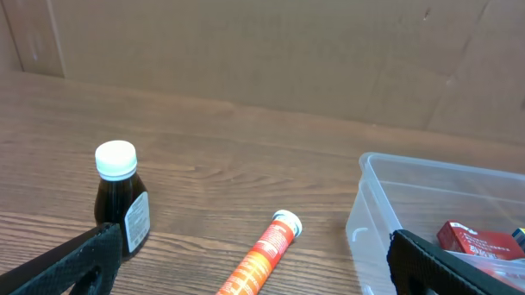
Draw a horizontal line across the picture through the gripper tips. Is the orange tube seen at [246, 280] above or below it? Below.
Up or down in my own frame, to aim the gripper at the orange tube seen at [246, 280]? Down.
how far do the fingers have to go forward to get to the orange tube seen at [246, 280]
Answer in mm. 83 millimeters.
